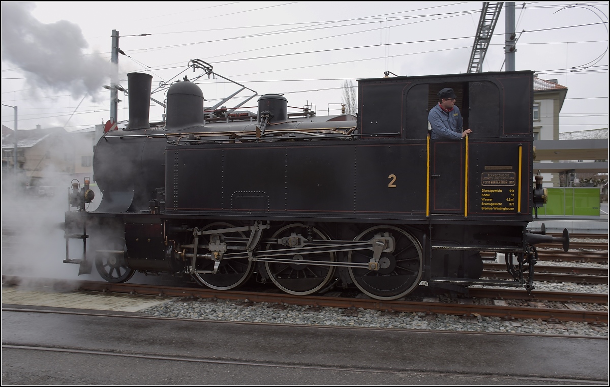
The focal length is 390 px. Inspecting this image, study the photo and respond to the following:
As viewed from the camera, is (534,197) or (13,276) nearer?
(534,197)

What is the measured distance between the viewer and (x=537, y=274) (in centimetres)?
729

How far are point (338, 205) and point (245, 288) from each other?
2454 mm

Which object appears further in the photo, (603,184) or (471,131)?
(603,184)

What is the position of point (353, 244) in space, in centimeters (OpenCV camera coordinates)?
(70, 73, 564)

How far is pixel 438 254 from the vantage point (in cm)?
551

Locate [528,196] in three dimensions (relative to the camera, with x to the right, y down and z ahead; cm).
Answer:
(277, 3, 486)

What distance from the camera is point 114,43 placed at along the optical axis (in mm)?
11359

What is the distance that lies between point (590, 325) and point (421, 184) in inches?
109

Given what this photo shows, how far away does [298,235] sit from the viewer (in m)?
5.99

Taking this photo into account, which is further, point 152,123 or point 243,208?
point 152,123

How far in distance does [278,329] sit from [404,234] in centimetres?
216

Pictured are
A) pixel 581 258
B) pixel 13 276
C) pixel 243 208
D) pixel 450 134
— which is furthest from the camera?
pixel 581 258

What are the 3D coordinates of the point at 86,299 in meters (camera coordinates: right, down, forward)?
(-3.51, 1.70, 6.31)

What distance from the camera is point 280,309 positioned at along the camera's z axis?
18.5ft

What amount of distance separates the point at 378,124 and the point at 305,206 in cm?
152

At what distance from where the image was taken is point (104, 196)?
294 inches

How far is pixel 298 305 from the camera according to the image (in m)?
5.81

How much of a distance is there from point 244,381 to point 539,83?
38795 millimetres

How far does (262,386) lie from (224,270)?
3415 millimetres

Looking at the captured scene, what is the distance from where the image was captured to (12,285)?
717cm

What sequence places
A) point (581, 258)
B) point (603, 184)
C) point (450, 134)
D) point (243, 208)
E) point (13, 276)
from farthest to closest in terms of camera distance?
1. point (603, 184)
2. point (581, 258)
3. point (13, 276)
4. point (243, 208)
5. point (450, 134)

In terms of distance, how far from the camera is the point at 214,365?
3.75m
